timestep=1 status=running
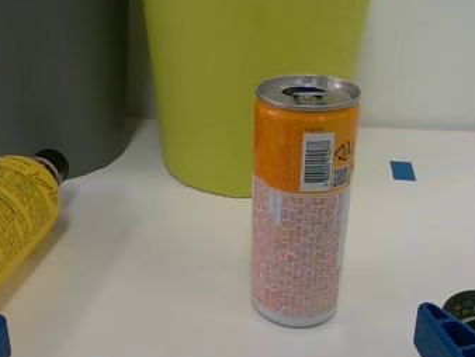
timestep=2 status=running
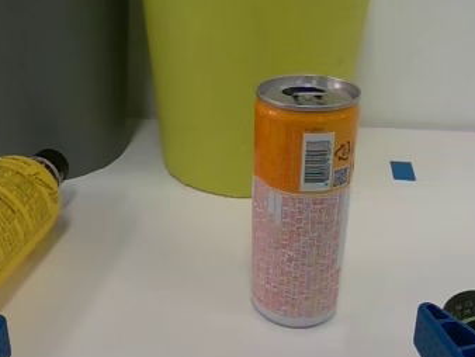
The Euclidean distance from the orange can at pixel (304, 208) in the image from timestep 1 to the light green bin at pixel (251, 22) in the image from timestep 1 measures 159 millimeters.
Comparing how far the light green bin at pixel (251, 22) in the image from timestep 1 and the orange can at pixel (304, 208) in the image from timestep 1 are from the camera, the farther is the light green bin.
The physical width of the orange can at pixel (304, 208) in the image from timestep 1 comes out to 49 millimeters.
